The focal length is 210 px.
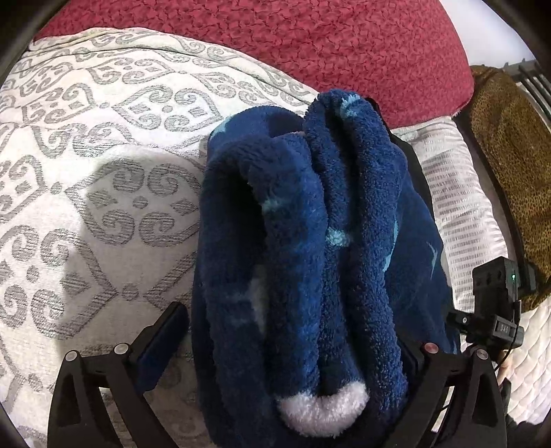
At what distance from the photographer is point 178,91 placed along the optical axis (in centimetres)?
15.4

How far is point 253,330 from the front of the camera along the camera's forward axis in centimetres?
6.1

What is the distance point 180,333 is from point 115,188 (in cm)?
9.8

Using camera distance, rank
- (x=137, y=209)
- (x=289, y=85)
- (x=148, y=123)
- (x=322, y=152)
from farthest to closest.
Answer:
(x=289, y=85)
(x=148, y=123)
(x=137, y=209)
(x=322, y=152)

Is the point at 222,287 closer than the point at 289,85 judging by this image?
Yes

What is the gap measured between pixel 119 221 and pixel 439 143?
0.680 m

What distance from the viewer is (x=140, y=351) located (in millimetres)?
61

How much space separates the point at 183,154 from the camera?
14.1cm

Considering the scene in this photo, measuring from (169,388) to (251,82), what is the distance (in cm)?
31.8

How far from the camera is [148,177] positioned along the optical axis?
0.394ft

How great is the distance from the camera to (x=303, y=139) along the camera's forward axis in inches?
3.05

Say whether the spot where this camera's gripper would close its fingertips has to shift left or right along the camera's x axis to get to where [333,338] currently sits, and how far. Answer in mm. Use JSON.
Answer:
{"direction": "right", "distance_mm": 18}

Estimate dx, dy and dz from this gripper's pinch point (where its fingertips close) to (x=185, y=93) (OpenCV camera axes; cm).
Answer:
(-8.8, -17.8, 2.7)

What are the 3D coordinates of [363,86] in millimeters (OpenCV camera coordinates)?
(179, -314, 324)

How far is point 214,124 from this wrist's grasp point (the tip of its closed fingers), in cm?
15.3

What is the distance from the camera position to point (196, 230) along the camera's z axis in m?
0.130

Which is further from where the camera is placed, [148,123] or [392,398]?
[148,123]

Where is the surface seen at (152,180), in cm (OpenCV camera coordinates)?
(-8.3, -3.9, 12.1)

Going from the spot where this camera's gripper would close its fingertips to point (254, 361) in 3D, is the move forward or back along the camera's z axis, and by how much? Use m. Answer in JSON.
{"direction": "back", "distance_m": 0.072}

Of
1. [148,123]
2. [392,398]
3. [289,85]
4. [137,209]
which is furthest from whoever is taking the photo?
[289,85]

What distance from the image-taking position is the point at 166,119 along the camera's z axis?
14.1 cm

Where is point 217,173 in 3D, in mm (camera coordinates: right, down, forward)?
(-19, -21, 65)

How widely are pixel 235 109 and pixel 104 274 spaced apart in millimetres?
191

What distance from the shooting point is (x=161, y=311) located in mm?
99

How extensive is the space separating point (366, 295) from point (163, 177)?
13.8 centimetres

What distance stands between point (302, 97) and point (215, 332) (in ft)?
1.113

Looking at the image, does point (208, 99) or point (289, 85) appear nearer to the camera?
point (208, 99)
